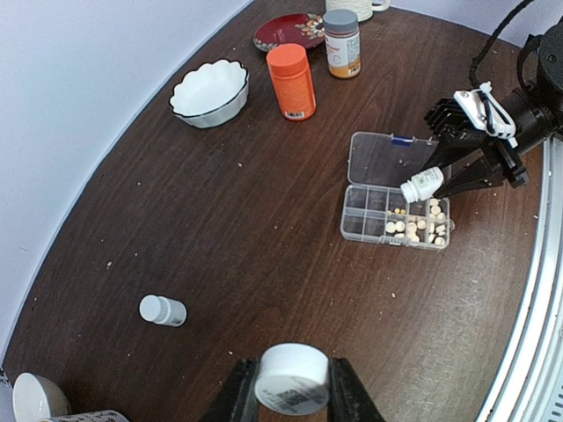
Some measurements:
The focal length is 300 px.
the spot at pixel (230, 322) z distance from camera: 32.9 cm
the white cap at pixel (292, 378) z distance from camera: 7.9 cm
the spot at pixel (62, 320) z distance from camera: 37.2 cm
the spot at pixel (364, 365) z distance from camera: 28.3 cm
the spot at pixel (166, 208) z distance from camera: 41.0 cm
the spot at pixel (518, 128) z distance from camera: 20.6 cm
